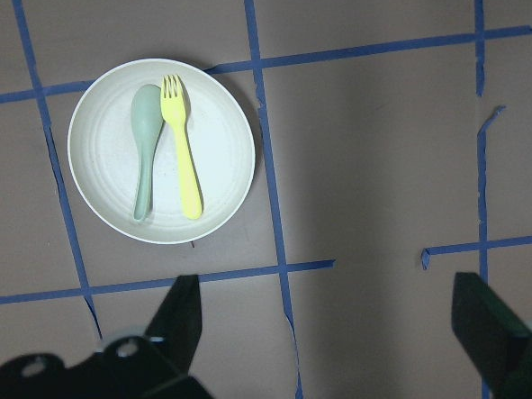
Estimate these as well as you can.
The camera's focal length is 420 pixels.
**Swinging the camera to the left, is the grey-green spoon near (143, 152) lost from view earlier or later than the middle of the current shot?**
later

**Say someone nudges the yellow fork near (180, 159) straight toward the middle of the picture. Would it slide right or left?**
right

